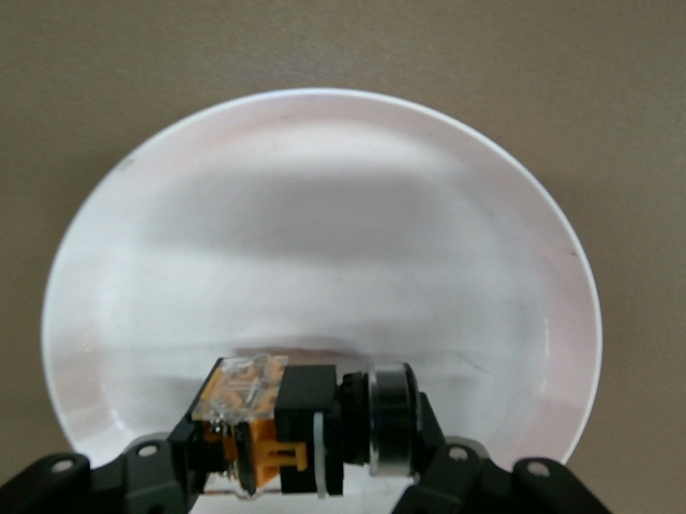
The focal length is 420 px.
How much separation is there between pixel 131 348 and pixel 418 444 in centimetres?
10.3

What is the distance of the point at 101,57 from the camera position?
4.86 inches

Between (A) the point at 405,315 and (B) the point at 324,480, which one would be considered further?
(A) the point at 405,315

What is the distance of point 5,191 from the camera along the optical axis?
0.133m

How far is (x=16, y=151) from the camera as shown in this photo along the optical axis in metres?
0.130

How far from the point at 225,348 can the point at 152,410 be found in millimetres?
38

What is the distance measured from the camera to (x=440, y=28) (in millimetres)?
123

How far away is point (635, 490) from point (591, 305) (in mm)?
101

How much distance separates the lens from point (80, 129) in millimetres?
129

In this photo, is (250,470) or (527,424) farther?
(527,424)

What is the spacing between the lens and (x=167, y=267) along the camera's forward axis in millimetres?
138

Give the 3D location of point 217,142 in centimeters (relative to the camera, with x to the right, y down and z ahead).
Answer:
(-3.8, -3.4, 12.1)

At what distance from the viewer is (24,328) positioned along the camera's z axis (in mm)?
145

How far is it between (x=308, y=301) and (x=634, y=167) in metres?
0.116

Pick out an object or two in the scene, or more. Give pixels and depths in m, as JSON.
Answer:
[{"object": "pink plate", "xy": [321, 236], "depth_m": 0.136}, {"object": "orange switch", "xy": [288, 427], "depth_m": 0.113}]

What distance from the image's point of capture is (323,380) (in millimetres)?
126

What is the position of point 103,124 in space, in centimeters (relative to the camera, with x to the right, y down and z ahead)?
(-7.6, -4.2, 12.8)
